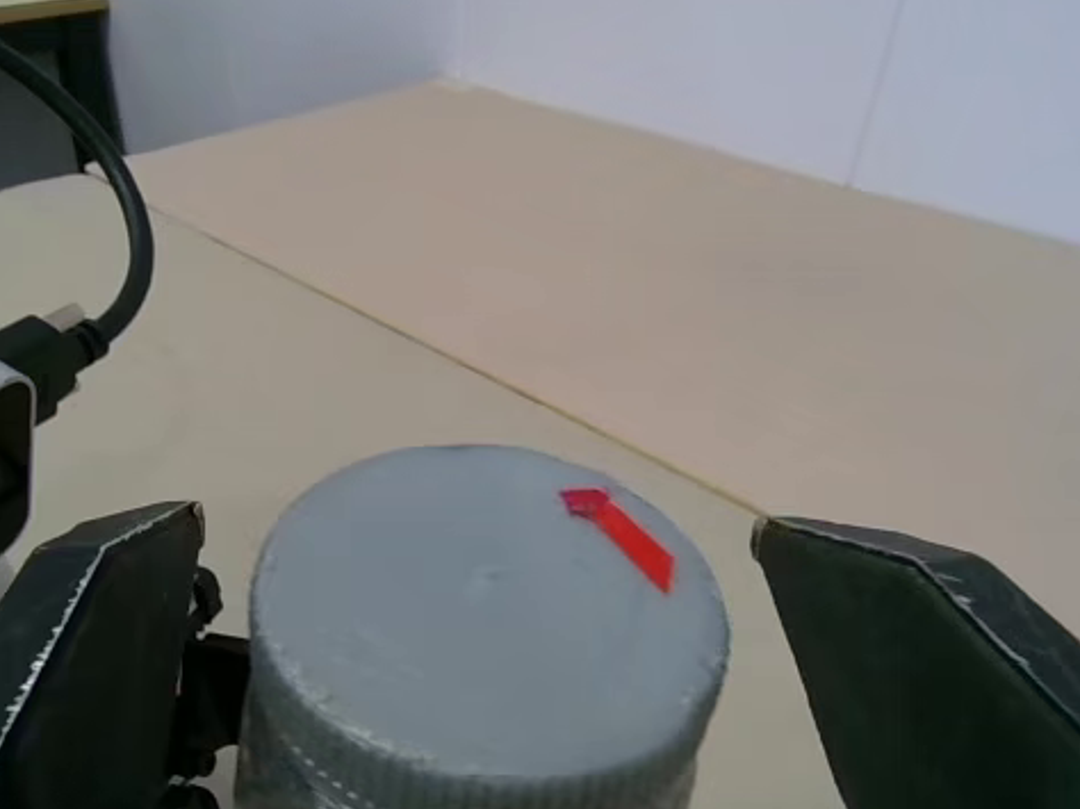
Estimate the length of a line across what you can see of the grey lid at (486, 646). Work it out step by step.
Actual size ≈ 4.7 cm
Opposite edges: (254, 646), (725, 646)
Size in pixels = 725 - 254 = 471 px
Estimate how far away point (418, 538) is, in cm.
9.2
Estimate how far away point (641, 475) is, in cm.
35.0
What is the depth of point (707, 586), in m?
0.10
